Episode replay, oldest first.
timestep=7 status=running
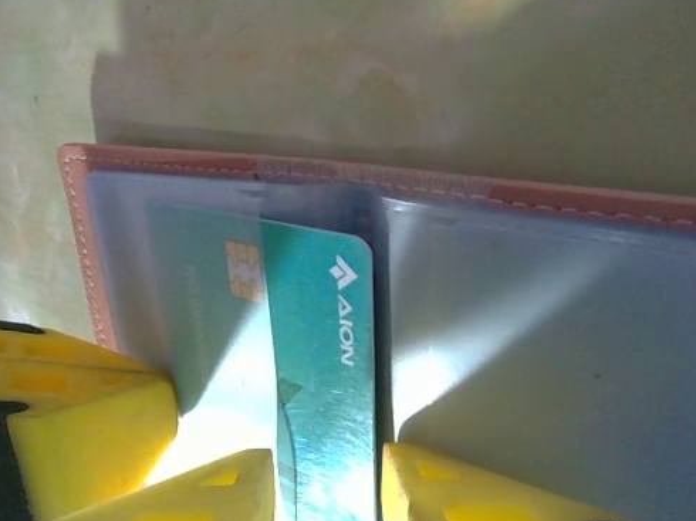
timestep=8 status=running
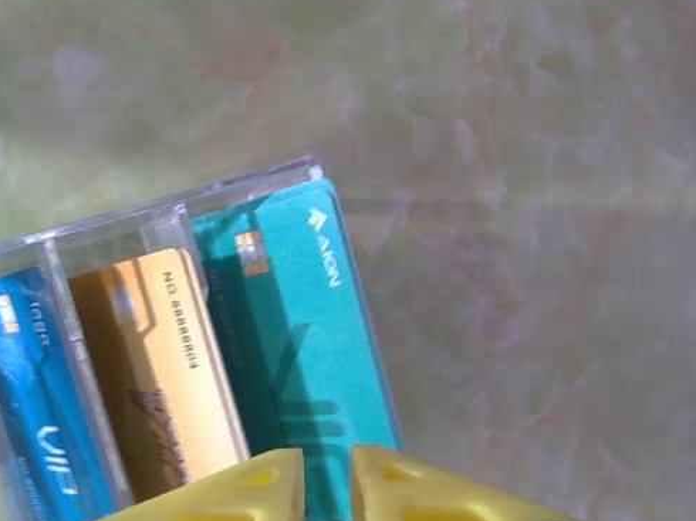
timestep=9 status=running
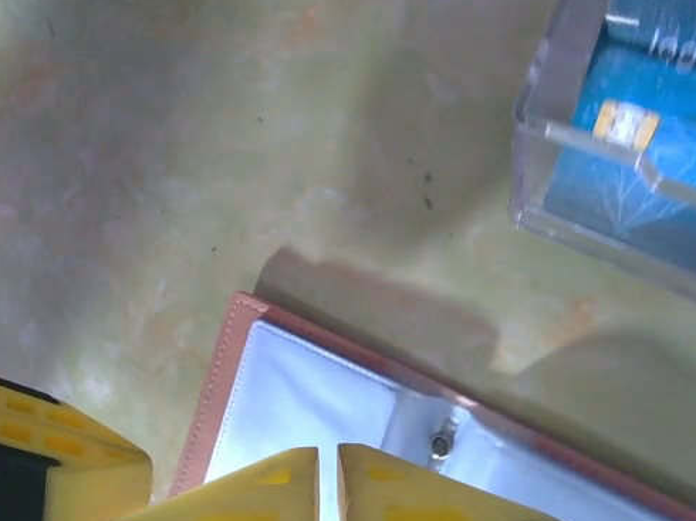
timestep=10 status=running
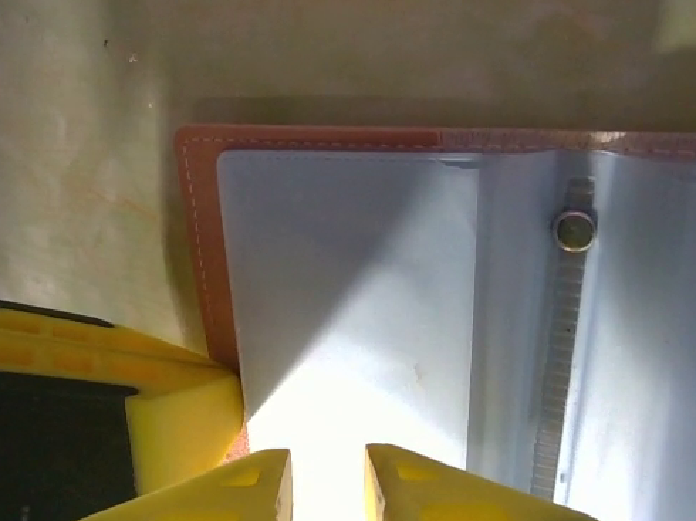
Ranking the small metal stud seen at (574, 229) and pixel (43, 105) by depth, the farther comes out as pixel (43, 105).
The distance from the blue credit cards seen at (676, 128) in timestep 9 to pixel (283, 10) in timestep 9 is 12.7cm.
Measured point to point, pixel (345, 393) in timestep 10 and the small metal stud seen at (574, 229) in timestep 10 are 5.6cm apart.
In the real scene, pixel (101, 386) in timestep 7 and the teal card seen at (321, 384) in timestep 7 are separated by 4.8cm, point to point.
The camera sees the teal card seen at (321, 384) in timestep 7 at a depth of 9.7cm.
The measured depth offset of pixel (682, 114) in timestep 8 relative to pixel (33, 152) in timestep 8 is 4.2cm.
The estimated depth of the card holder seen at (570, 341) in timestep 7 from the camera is 7.8cm.
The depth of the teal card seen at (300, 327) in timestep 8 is 13.4cm.
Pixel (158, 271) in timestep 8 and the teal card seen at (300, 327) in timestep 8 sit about 3.7cm from each other.
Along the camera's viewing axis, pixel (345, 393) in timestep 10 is 11.6cm out.
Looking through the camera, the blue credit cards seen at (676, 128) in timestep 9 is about 10.8cm away.
